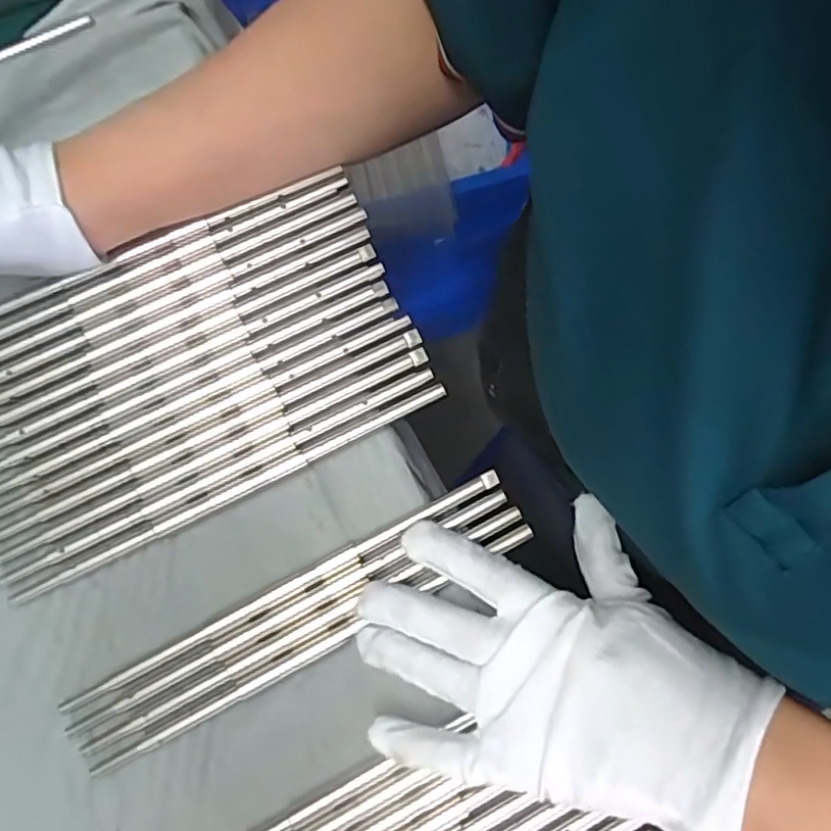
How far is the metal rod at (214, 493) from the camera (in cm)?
30.1
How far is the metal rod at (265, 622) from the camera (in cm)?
29.5
